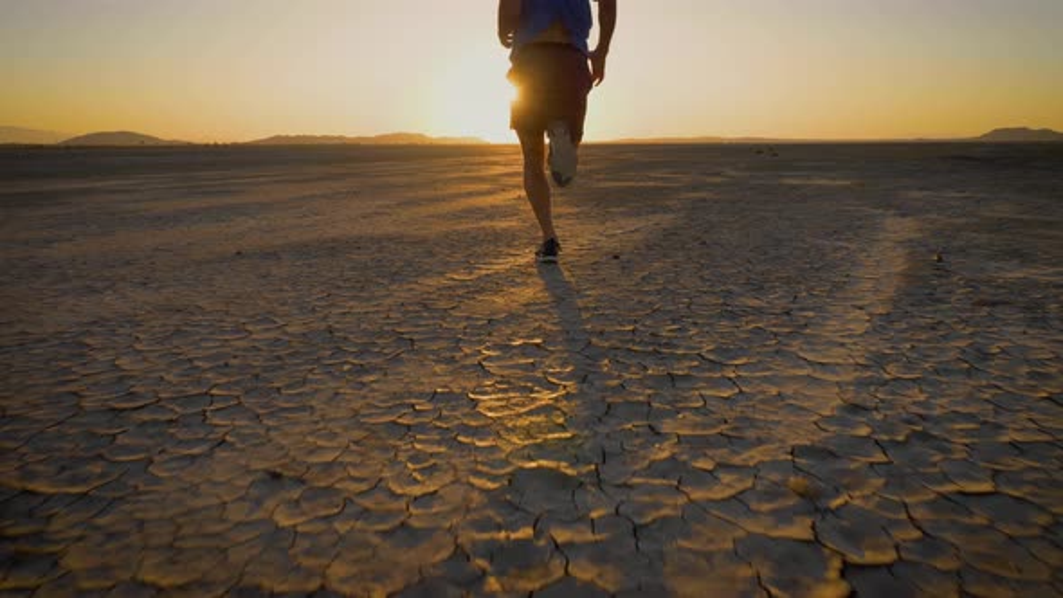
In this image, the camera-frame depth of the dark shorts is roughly 280 cm.
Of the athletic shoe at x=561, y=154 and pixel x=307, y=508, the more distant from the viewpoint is the athletic shoe at x=561, y=154.
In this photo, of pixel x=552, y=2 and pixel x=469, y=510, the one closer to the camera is pixel x=469, y=510.
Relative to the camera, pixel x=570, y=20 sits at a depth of 274 cm.
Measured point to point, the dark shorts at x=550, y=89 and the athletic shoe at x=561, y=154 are 29 cm apart.
